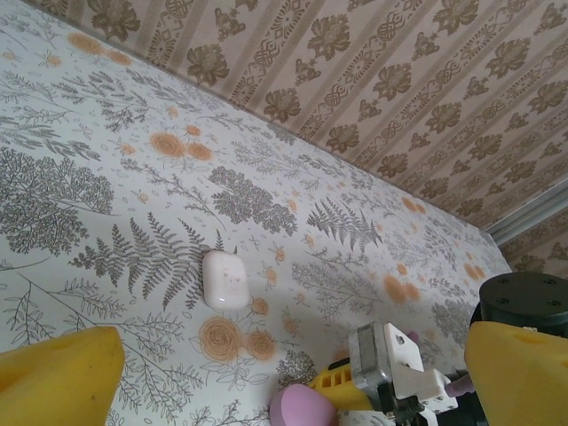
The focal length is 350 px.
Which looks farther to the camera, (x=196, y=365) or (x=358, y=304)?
(x=358, y=304)

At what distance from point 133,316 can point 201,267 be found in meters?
0.08

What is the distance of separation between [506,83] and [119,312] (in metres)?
0.71

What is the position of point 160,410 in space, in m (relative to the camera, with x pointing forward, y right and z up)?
(0.247, -0.091, -0.142)

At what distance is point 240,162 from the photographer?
47.8 centimetres

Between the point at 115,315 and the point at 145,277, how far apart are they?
0.04 meters

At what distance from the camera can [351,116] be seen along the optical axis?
0.64 meters

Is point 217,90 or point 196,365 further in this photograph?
point 217,90

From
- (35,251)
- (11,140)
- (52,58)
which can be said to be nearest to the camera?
(35,251)

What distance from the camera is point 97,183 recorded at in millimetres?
330

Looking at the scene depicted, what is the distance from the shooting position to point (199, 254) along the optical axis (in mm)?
348

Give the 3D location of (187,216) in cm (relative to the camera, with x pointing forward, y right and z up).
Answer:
(36.8, -10.6, -0.4)

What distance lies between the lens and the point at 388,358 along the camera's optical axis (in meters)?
0.22

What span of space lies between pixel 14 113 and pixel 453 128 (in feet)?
2.28

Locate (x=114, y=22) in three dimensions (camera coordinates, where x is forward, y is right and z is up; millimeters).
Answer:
(492, -248, 275)

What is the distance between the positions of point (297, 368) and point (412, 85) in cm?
51.1

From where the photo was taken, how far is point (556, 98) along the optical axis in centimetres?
65.2

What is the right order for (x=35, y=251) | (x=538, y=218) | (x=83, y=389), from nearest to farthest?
(x=83, y=389), (x=35, y=251), (x=538, y=218)

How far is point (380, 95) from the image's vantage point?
0.62 m

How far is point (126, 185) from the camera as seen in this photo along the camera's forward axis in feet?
1.14

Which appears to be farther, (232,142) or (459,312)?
(459,312)

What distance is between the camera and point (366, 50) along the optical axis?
554 millimetres

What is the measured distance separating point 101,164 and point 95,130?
0.159 feet
